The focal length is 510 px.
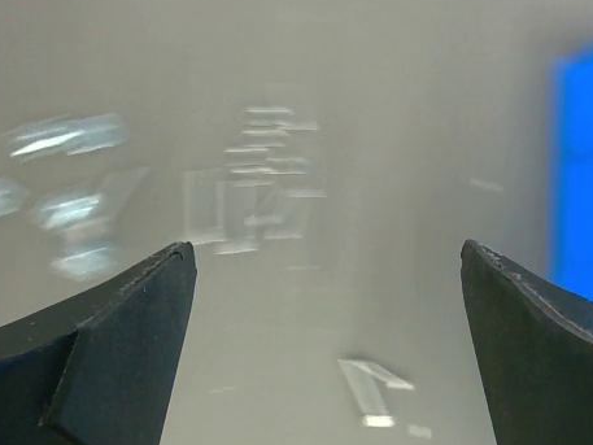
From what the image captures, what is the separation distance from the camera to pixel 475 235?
376 mm

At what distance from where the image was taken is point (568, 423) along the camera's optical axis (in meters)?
0.081

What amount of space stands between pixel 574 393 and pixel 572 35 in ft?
1.366

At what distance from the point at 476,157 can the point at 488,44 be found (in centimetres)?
9.2

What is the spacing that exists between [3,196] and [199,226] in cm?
11.6

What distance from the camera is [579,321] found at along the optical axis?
85mm

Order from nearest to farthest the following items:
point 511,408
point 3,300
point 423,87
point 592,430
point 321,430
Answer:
point 592,430, point 511,408, point 3,300, point 321,430, point 423,87

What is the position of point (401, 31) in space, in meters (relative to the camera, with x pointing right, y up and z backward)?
(0.079, 0.144, -0.369)

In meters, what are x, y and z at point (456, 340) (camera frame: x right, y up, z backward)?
(0.117, -0.086, -0.369)

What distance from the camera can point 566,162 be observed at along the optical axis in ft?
1.287

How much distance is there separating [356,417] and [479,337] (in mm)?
243

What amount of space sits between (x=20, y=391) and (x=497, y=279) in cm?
9.4

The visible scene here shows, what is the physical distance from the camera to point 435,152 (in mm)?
371

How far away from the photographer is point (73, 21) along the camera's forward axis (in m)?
0.322

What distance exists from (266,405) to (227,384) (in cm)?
2.9

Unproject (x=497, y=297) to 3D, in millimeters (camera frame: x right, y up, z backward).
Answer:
(46, -17, -115)

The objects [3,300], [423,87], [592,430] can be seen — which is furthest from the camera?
[423,87]

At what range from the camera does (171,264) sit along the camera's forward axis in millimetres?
130

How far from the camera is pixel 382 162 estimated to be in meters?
0.362

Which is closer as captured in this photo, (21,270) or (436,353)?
(21,270)

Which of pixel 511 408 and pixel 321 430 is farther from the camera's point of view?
pixel 321 430

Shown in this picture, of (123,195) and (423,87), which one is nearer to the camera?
(123,195)

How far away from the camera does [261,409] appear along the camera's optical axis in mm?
339
